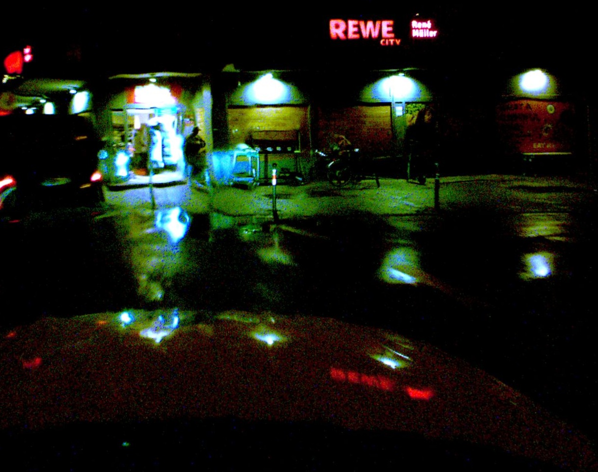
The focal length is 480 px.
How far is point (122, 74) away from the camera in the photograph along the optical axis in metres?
13.8

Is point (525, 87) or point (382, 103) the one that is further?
point (525, 87)

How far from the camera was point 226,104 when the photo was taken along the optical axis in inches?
560

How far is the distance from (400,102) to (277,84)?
4.06m

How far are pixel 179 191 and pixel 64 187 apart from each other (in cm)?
622

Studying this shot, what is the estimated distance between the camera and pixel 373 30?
1335 centimetres

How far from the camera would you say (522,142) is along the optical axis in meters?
17.6

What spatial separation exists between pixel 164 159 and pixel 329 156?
24.2ft

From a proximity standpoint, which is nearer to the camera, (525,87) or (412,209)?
(412,209)

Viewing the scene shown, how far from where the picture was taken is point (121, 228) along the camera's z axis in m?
14.7

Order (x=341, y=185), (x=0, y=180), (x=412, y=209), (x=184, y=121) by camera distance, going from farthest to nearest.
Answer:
(x=184, y=121) > (x=341, y=185) > (x=412, y=209) > (x=0, y=180)

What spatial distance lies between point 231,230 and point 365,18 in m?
7.96

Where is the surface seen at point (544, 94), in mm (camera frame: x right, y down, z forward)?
(7873, -4691, 17558)

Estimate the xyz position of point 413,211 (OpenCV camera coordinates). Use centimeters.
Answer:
(210, -50, 1002)

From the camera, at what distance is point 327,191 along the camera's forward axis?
1406 cm

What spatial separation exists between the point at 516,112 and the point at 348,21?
7.27m

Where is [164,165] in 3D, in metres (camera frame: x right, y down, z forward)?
(-5.04, -2.52, 17.90)

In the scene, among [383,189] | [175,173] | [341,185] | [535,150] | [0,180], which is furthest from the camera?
[535,150]

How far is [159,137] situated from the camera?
1734cm

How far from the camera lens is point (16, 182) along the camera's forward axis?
598cm

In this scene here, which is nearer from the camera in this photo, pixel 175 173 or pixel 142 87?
pixel 142 87

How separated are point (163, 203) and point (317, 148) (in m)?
6.20

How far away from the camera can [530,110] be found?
17536mm
